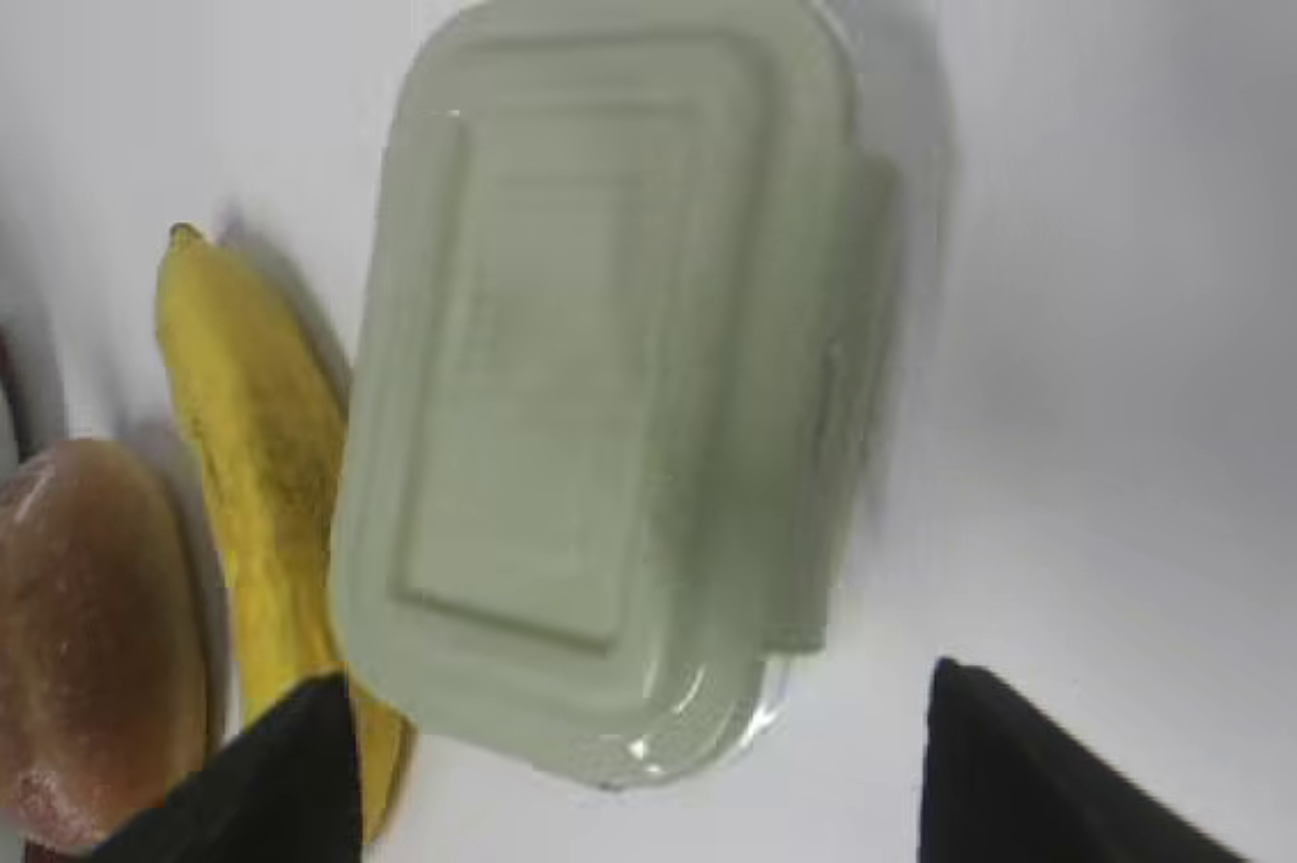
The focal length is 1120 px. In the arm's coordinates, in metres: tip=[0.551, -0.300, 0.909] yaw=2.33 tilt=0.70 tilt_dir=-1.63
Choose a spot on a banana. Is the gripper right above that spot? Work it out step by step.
Banana: pixel (265, 460)
Where the gripper would land: (920, 666)
Gap right in the picture: about -0.151 m
Gap up in the picture: about 0.047 m
Picture right, in the arm's axes = (cos(yaw), sin(yaw)) = (cos(2.33), sin(2.33)) = (-0.688, 0.725)
Picture up, in the arm's axes = (-sin(yaw), cos(yaw)) = (-0.725, -0.688)
Move = gap right * picture right + gap up * picture up = -0.151 * (-0.688, 0.725) + 0.047 * (-0.725, -0.688) = (0.070, -0.142) m
Goal = tip + move = (0.551, -0.300) + (0.070, -0.142) = (0.621, -0.442) m
Distance to move = sqrt(0.070^2 + (-0.142)^2) = 0.158 m
Lined up (within 0.02 m)? 0.158 >= 0.02, so no
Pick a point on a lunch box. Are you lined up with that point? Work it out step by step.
Lunch box: pixel (595, 368)
Where the gripper would land: (920, 666)
Gap right in the picture: about -0.041 m
Gap up in the picture: about 0.056 m
Picture right, in the arm's axes = (cos(yaw), sin(yaw)) = (cos(2.33), sin(2.33)) = (-0.688, 0.725)
Picture up, in the arm's axes = (-sin(yaw), cos(yaw)) = (-0.725, -0.688)
Move = gap right * picture right + gap up * picture up = -0.041 * (-0.688, 0.725) + 0.056 * (-0.725, -0.688) = (-0.012, -0.068) m
Goal = tip + move = (0.551, -0.300) + (-0.012, -0.068) = (0.539, -0.368) m
Distance to move = sqrt((-0.012)^2 + (-0.068)^2) = 0.069 m
Lined up (within 0.02 m)? 0.069 >= 0.02, so no
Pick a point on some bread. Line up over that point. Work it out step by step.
Bread: pixel (70, 632)
Where the gripper would land: (920, 666)
Gap right in the picture: about -0.205 m
Gap up in the picture: about 0.006 m
Picture right, in the arm's axes = (cos(yaw), sin(yaw)) = (cos(2.33), sin(2.33)) = (-0.688, 0.725)
Picture up, in the arm's axes = (-sin(yaw), cos(yaw)) = (-0.725, -0.688)
Move = gap right * picture right + gap up * picture up = -0.205 * (-0.688, 0.725) + 0.006 * (-0.725, -0.688) = (0.137, -0.153) m
Goal = tip + move = (0.551, -0.300) + (0.137, -0.153) = (0.688, -0.453) m
Distance to move = sqrt(0.137^2 + (-0.153)^2) = 0.205 m
Lined up already (within 0.02 m)? 0.205 >= 0.02, so no
